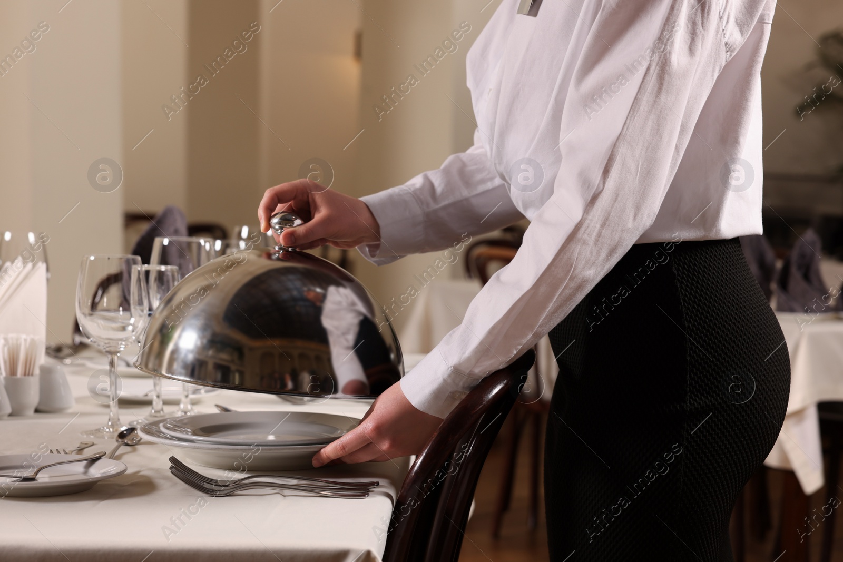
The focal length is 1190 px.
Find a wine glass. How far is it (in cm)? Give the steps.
Pixel: (111, 316)
Edge pixels: (109, 437), (111, 255)
Size in the image = sqrt((111 - 109)^2 + (437 - 255)^2) = 182 px
Real size: about 22.0 cm
Depth = focal length * real size / size in the image = 1190 * 22.0 / 182 = 143.8 cm
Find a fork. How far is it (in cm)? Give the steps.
Pixel: (252, 477)
Edge pixels: (171, 463), (379, 485)
Size in the image = sqrt((379 - 171)^2 + (485 - 463)^2) = 209 px
Real size: about 20.3 cm
Depth = focal length * real size / size in the image = 1190 * 20.3 / 209 = 115.6 cm
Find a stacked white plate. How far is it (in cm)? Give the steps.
Pixel: (251, 438)
Edge pixels: (146, 438), (356, 423)
Size in the image = sqrt((356 - 146)^2 + (438 - 423)^2) = 211 px
Real size: about 21.8 cm
Depth = focal length * real size / size in the image = 1190 * 21.8 / 211 = 122.9 cm
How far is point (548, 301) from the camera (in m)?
1.142
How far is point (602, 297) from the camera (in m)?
1.230
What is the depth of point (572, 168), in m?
1.137
